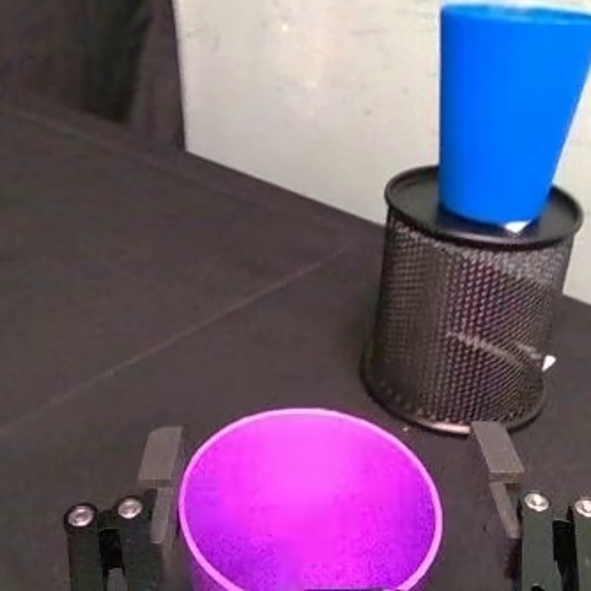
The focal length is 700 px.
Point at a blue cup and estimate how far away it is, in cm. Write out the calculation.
Position in the image: (514, 62)
Endpoints: (442, 114), (573, 115)
Size in pixels = sqrt((573 - 442)**2 + (115 - 114)**2) = 131 px
Physical size ~ 5.0 cm
Depth = focal length * physical size / size in pixels = 700 * 5.0 / 131 = 26.7 cm
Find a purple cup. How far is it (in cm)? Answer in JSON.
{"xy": [301, 498], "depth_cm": 20.1}
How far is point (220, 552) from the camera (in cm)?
19.2
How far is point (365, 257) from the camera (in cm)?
46.9
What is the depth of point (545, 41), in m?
0.249
